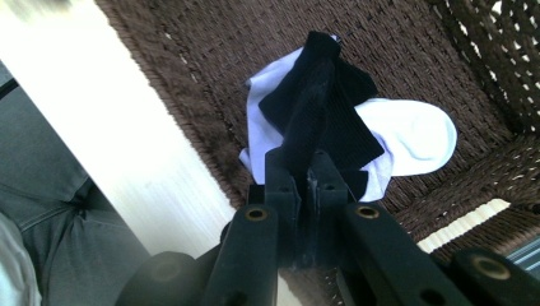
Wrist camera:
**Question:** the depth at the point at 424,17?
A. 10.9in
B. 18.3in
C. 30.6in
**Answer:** A

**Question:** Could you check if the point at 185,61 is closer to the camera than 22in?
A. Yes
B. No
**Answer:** A

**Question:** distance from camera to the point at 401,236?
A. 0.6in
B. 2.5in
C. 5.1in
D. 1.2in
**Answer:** B

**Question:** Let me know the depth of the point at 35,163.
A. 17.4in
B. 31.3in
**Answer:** A

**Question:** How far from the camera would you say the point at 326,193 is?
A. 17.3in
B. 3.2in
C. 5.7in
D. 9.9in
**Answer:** B

